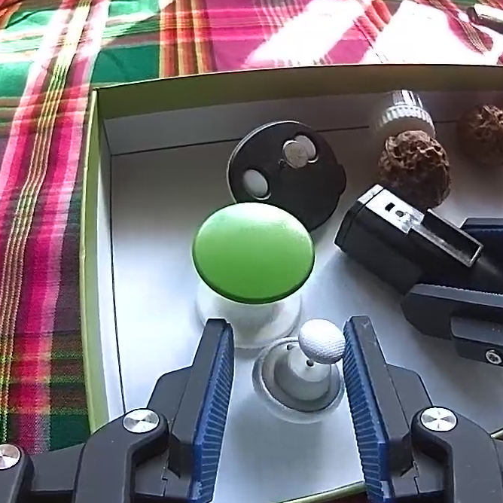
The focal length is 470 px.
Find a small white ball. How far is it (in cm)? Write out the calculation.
Position in the image: (322, 340)
Endpoints: (298, 341), (344, 341)
Span in pixels = 344 - 298 = 46 px
Real span: about 1.1 cm
Distance = focal length * real span / span in pixels = 470 * 1.1 / 46 = 11.2 cm
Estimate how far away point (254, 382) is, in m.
0.120
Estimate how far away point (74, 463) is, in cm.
7.0
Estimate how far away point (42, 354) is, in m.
0.130
